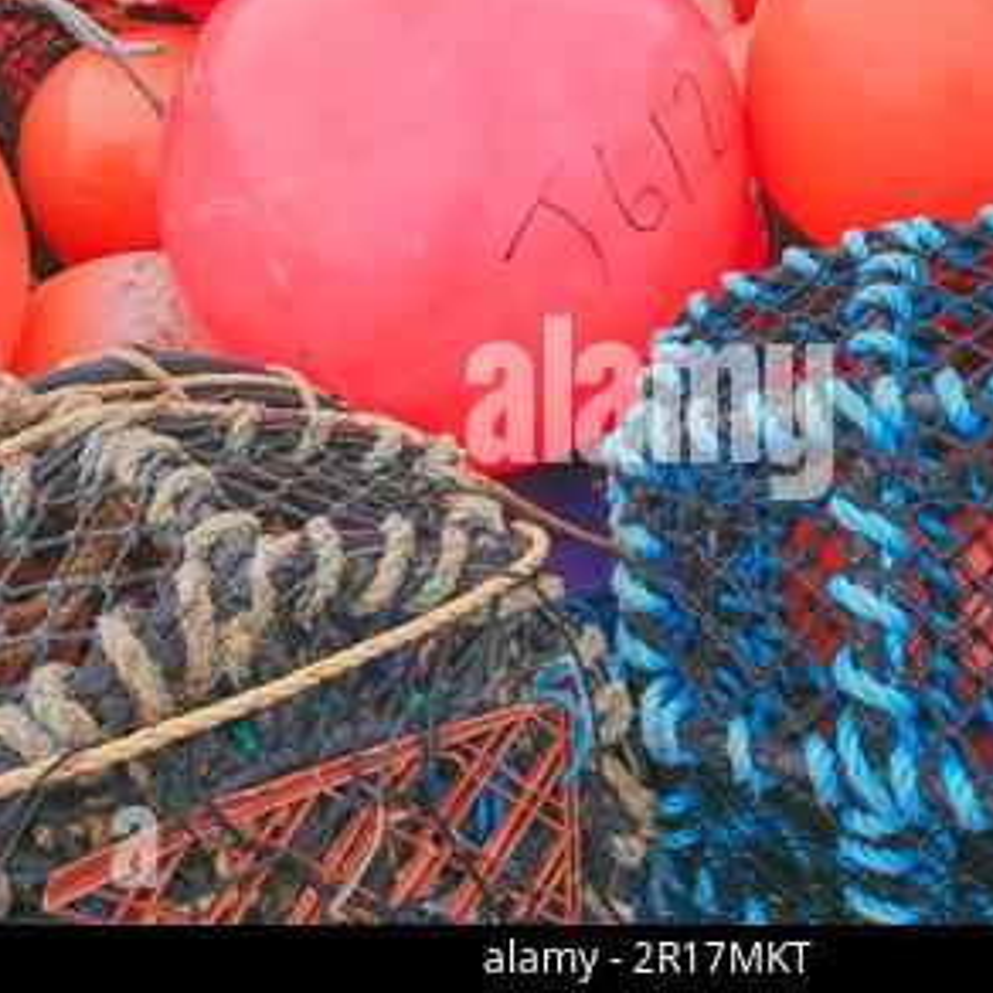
The orange buoy near (100, 147) lies at a distance from the spot at (467, 641) of about 0.90 m.
The spot at (266, 824) lies at a distance from the spot at (314, 236) of about 0.53 m.
The image puts the spot at (467, 641) at a depth of 1.32 m.
Taking the spot at (266, 824) as the reference, the spot at (348, 283) is farther away by 0.39 m.
